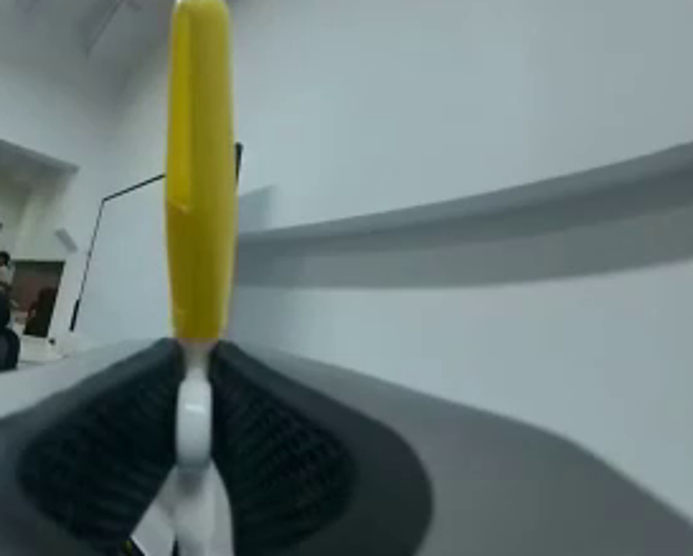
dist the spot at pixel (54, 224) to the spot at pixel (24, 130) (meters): 0.87
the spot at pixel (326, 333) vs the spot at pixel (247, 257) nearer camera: spot at pixel (326, 333)
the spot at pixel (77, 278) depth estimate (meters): 2.43
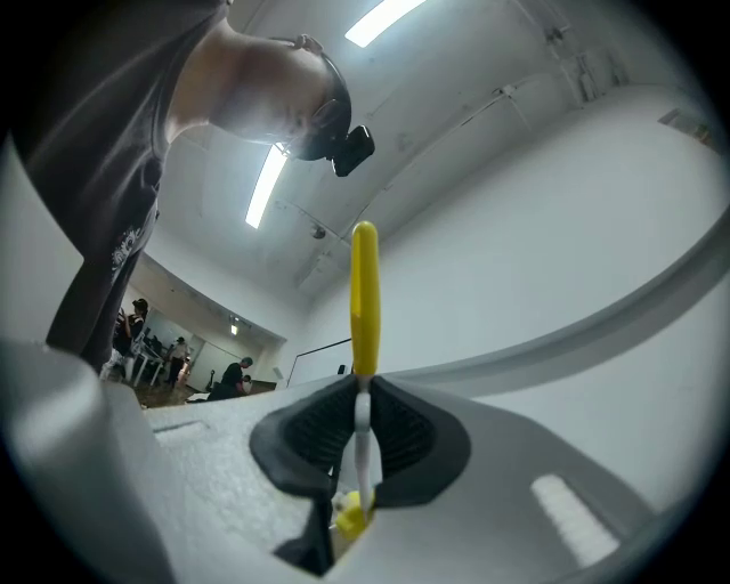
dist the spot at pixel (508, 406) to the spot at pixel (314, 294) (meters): 3.35
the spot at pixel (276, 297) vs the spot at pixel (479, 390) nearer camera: spot at pixel (479, 390)
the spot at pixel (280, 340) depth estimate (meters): 3.29
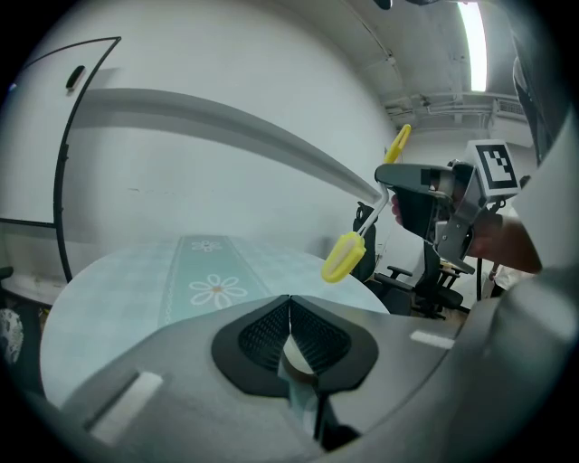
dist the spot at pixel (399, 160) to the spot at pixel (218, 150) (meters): 3.47
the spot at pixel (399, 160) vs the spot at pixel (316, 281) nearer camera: spot at pixel (316, 281)
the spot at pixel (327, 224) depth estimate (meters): 1.50
